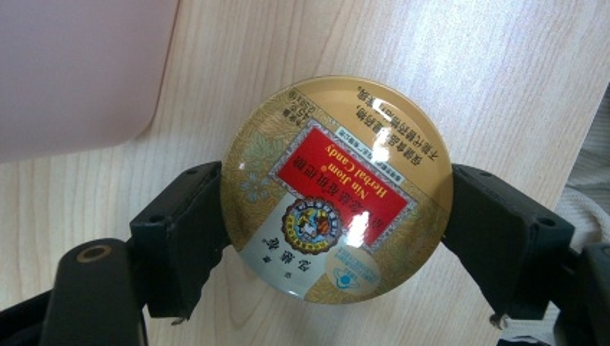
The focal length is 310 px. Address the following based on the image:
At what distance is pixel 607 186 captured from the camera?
0.614ft

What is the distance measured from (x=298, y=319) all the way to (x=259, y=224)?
8.7cm

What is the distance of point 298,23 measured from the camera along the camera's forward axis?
13.3cm

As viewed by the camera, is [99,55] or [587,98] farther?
[587,98]

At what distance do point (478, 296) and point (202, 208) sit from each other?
139 millimetres

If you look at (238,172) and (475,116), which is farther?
(475,116)

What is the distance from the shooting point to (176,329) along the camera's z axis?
161 millimetres

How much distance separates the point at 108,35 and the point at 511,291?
13.0 cm

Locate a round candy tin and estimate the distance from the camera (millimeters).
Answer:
[335, 189], 88 millimeters

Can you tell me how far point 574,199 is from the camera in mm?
187

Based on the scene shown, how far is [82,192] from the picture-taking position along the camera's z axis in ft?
0.496

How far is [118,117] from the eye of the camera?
0.113 m

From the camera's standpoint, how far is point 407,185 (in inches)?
3.50

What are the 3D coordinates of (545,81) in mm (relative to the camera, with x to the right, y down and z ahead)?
(102, -39, 132)

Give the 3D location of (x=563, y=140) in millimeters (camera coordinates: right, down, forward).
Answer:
(113, -14, 136)

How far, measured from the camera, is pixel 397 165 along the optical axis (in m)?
0.088

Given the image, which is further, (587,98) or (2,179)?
(2,179)

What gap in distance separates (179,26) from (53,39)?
67 millimetres
